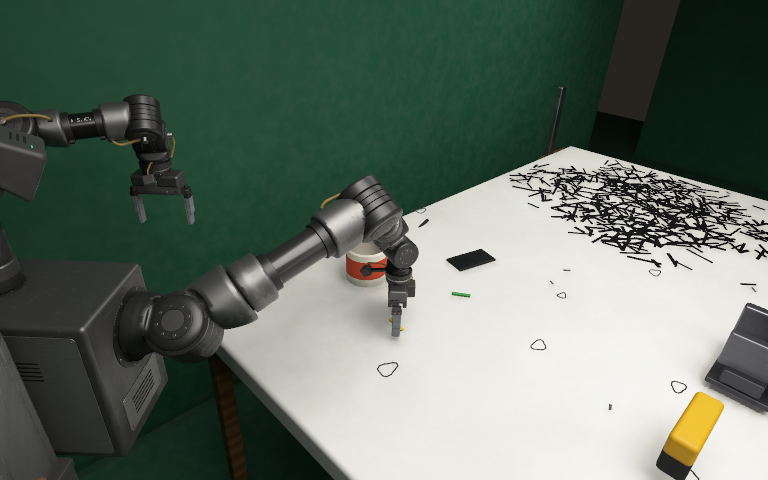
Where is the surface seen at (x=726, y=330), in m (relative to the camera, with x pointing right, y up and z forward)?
(0.940, -0.248, 1.351)

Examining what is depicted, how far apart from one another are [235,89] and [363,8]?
1.959 feet

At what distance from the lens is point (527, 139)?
307.0cm

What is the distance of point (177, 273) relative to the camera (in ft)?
5.598

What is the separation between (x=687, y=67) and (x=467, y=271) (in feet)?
13.168

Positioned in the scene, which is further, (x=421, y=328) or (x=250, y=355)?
(x=421, y=328)

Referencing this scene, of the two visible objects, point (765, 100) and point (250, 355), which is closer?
point (250, 355)

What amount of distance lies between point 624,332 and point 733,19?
4014 millimetres

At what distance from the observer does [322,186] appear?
202.3 centimetres

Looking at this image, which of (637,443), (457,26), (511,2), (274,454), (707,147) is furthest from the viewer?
(707,147)

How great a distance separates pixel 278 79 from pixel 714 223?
174.4 centimetres

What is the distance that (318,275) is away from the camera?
4.968 ft

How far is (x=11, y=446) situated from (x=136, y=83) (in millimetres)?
1039

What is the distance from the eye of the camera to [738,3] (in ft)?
12.944

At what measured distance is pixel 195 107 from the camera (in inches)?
60.22

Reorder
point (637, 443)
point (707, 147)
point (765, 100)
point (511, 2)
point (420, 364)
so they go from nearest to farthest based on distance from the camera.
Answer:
point (637, 443) < point (420, 364) < point (511, 2) < point (765, 100) < point (707, 147)

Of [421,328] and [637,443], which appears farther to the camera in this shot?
[421,328]

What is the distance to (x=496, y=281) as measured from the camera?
1520 mm

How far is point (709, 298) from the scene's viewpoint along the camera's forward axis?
4.859 ft

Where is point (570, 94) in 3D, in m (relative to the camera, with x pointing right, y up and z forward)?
(1.229, 0.959, 3.244)

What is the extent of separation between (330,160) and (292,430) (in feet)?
3.900

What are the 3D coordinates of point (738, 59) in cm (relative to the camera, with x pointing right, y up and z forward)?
(292.4, 148.9, 406.0)

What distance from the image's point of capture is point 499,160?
115.35 inches
